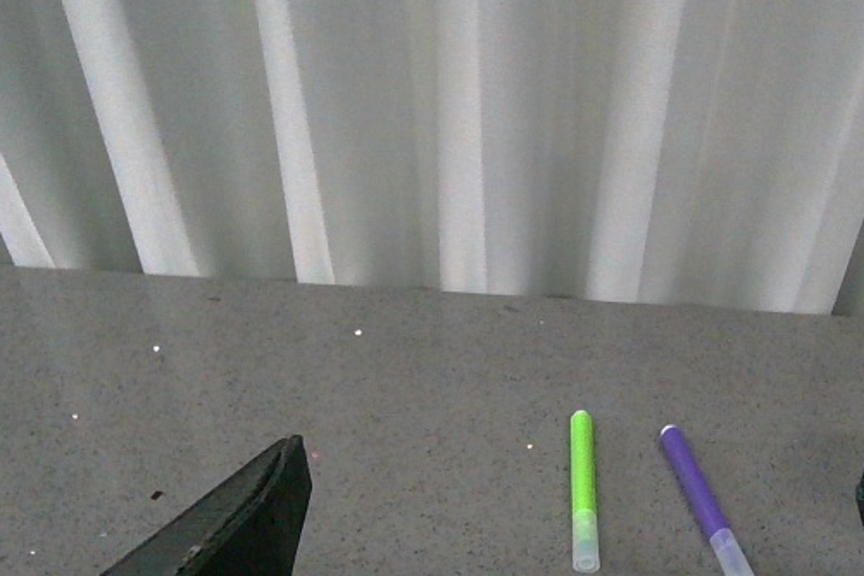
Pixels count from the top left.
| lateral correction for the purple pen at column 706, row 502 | right |
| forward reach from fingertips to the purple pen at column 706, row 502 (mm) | 246 |
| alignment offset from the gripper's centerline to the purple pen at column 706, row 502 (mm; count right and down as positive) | 115, 251 |
